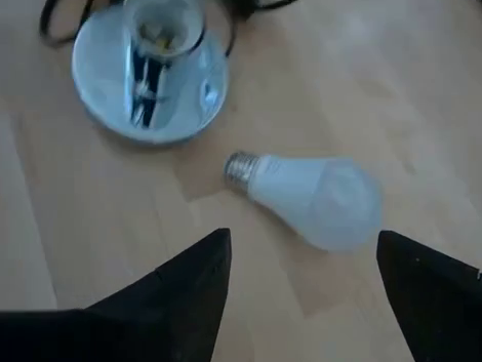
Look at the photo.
the lightbulb at (307, 200) depth value:
7.7in.
the lightbulb at (307, 200) real-world length:
3.3in.
grip width for the lightbulb at (307, 200):
1.9in.
d(the socket at (153, 69), the lightbulb at (307, 200)):
5.0in.
